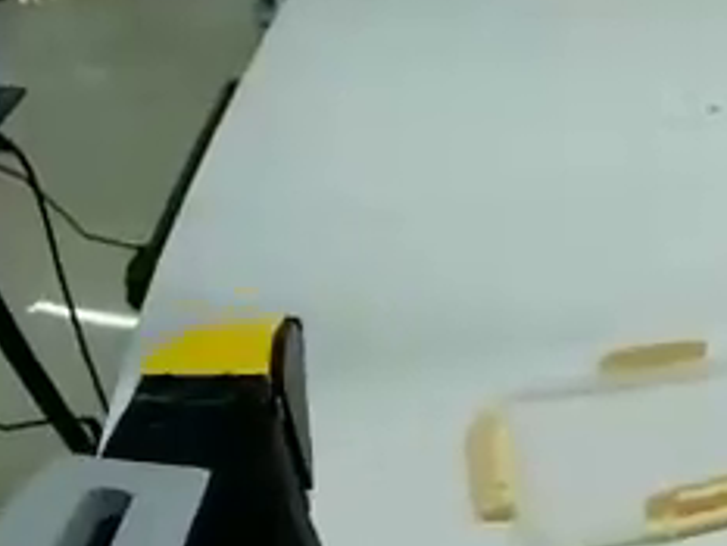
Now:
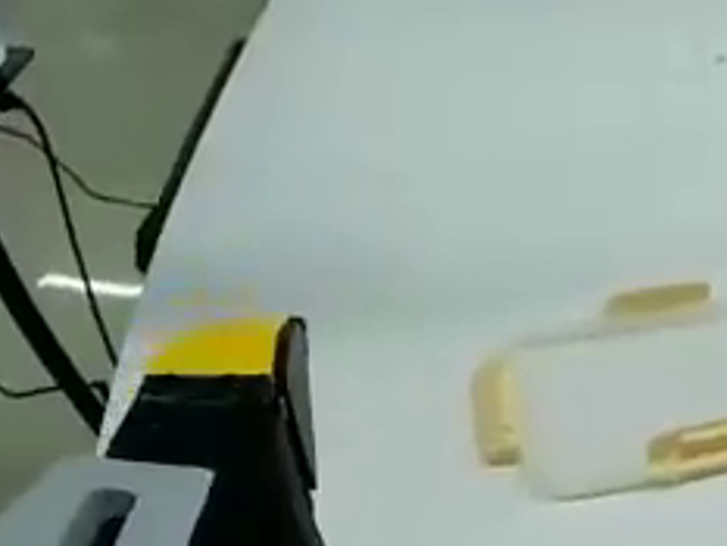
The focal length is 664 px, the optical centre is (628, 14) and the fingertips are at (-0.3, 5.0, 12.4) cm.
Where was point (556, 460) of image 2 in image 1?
[551, 516]
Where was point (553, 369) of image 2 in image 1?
[549, 425]
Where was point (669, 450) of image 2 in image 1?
[665, 508]
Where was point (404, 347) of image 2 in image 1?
[399, 391]
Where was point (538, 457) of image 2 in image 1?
[533, 513]
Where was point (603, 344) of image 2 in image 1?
[599, 400]
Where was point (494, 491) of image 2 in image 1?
out of view
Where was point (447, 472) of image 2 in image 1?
[442, 524]
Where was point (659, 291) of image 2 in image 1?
[655, 349]
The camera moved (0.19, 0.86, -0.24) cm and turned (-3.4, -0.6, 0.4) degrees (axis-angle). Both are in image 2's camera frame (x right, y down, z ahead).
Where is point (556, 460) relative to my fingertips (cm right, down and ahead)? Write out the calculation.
In image 1: (551, 516)
Lens distortion: too large to triangulate
Depth ≈ 26.1 cm
Right of the camera ≈ -3.4 cm
Down from the camera ≈ 21.1 cm
From the fingertips = (right, down, depth) − fingertips = (-3.4, 21.1, 26.1) − (-0.3, 5.0, 12.4) = (-3.1, 16.1, 13.7) cm
If I closed now, would that point be between the fingertips? no
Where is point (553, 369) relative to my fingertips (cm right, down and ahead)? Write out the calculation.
In image 1: (549, 425)
Lens distortion: too large to triangulate
Depth ≈ 31.4 cm
Right of the camera ≈ -4.0 cm
Down from the camera ≈ 18.8 cm
From the fingertips = (right, down, depth) − fingertips = (-4.0, 18.8, 31.4) − (-0.3, 5.0, 12.4) = (-3.7, 13.8, 19.0) cm
If I closed now, would that point be between the fingertips? no
